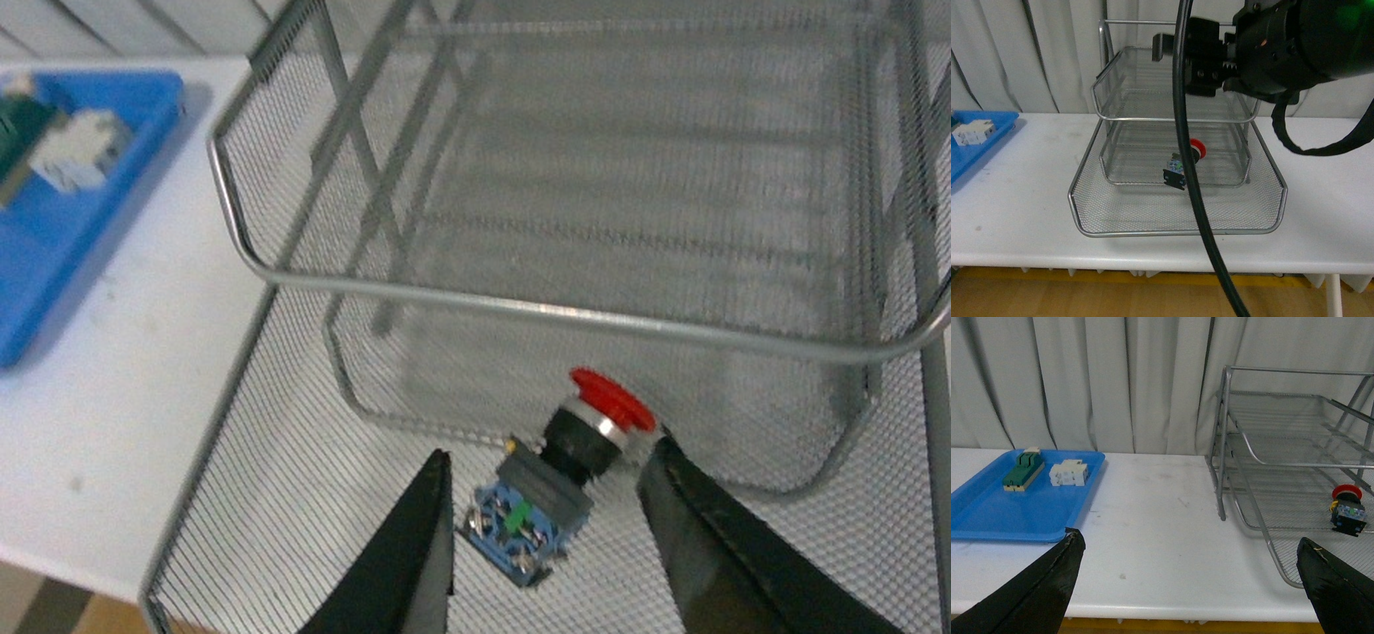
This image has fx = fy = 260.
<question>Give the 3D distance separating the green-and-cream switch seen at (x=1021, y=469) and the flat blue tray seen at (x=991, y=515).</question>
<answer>about 5 in</answer>
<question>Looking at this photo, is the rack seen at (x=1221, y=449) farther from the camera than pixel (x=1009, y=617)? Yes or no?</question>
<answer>yes</answer>
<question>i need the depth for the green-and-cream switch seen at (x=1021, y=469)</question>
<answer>about 24 in</answer>
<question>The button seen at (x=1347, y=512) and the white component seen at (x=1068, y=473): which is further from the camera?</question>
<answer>the white component</answer>
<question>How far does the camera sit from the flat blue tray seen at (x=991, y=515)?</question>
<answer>about 20 in</answer>
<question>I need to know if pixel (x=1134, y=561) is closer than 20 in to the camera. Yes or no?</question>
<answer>yes</answer>
